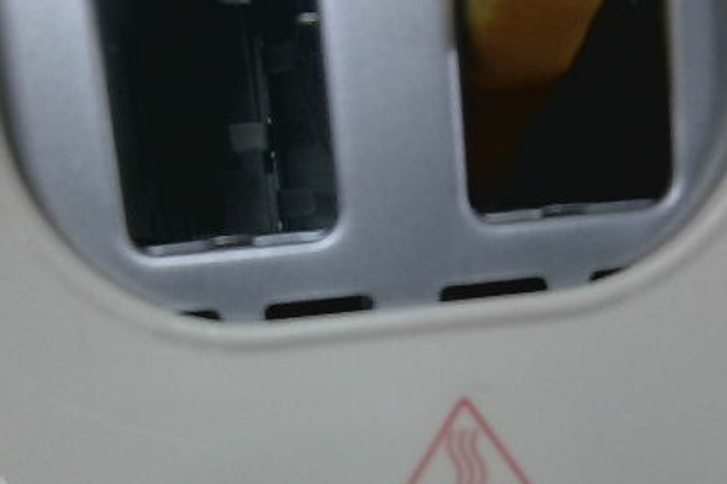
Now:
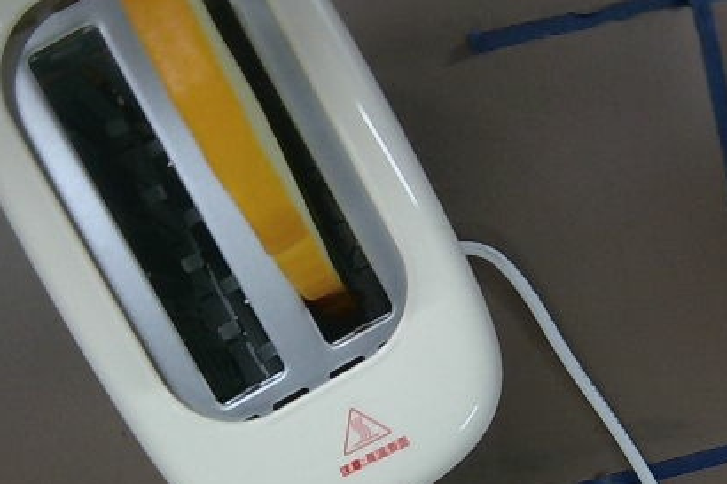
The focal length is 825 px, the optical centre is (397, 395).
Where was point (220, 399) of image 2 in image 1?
[139, 236]
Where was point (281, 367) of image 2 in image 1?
[327, 222]
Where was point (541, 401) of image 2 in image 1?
hidden
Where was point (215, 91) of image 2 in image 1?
out of view
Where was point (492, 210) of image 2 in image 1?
hidden
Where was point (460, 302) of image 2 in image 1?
out of view
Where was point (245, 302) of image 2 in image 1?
[305, 24]
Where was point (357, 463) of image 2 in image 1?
out of view
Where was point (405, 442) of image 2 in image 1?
out of view
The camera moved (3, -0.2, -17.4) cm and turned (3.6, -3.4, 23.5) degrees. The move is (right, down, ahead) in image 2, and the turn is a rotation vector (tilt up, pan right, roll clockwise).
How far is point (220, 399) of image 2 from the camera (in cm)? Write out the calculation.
Match in image 1: (139, 236)
Lens distortion: small
Without the rotation = (139, 236) rotated by (-3.6, 3.4, -23.5) degrees = (162, 393)
Disparity in x = 162 − 220 = -58 px
Pixels from centre = 162 − 397 = -235 px
Depth = (focal length × move right − pixels from centre × move ahead) ÷ disparity = (825 × 3 − (-235) × (-17.4)) ÷ (-58) = (2475 − 4089) ÷ (-58) = -1614 ÷ (-58) = 27.8 cm
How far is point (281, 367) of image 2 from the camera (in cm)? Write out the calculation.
Match in image 1: (327, 222)
Lens distortion: small
Without the rotation = (327, 222) rotated by (-3.6, 3.4, -23.5) degrees = (323, 306)
Disparity in y = 306 − 367 = -61 px
Pixels from centre = 306 − 395 = -89 px
Depth = (focal length × move down − pixels from centre × move ahead) ÷ disparity = (825 × (-0.2) − (-89) × (-17.4)) ÷ (-61) = (-165 − 1548.6) ÷ (-61) = -1713.6 ÷ (-61) = 28.1 cm
